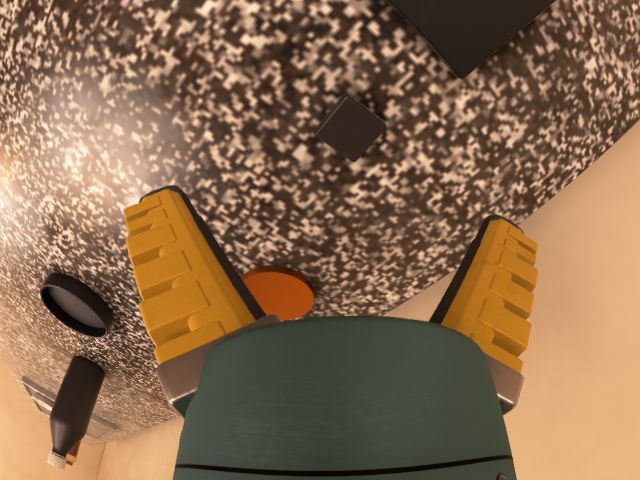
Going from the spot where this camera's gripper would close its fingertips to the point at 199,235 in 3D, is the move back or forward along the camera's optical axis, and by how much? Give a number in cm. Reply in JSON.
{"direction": "back", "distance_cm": 3.3}

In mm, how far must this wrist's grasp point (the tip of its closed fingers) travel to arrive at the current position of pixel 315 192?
100

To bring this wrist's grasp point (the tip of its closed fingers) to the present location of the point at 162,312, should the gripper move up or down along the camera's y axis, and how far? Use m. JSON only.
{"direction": "down", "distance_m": 0.020}

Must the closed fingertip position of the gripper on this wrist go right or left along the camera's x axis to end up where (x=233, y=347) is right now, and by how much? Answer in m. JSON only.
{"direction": "left", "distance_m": 0.021}

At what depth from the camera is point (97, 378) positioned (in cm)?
43.2

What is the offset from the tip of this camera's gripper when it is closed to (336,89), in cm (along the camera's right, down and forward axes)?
(0.3, -8.4, 4.8)

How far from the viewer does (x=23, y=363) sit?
1.863ft

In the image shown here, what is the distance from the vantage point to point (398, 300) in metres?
0.290

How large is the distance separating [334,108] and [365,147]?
0.031 m

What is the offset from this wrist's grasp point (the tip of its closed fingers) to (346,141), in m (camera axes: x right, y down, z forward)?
(0.009, -0.055, 0.060)

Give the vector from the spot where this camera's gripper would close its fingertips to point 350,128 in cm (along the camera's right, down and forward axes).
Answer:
(1.1, -6.1, 5.4)

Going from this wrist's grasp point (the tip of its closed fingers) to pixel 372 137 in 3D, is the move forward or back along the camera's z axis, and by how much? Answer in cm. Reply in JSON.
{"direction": "forward", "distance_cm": 5.8}

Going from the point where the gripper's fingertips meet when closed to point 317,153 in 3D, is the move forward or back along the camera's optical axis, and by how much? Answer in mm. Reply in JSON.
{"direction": "forward", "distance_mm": 76}

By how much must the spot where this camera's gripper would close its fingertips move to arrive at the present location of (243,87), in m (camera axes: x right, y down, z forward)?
(-0.052, -0.086, 0.047)

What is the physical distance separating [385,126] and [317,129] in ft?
0.131

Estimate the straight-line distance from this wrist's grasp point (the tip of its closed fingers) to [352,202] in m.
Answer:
0.104

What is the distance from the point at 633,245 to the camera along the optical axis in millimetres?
281

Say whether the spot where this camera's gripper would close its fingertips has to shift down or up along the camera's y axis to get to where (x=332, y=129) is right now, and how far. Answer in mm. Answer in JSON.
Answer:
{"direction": "up", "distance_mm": 60}

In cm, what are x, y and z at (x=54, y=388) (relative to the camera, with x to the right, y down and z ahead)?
(-86.9, 48.6, 67.0)

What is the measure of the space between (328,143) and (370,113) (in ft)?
0.101
